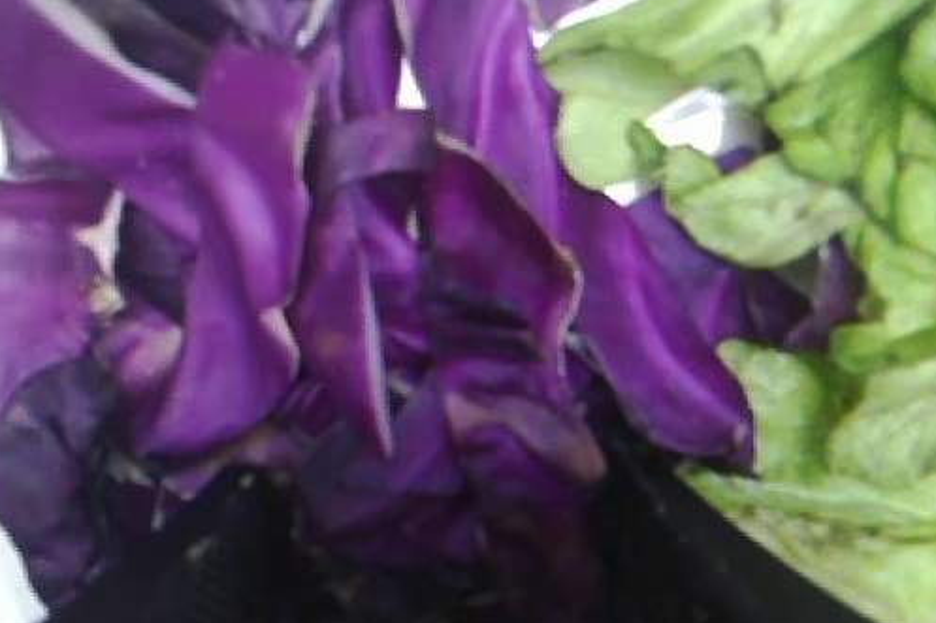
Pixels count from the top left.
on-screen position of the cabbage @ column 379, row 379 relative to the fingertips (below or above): above
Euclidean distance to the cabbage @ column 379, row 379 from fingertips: 2.5 centimetres
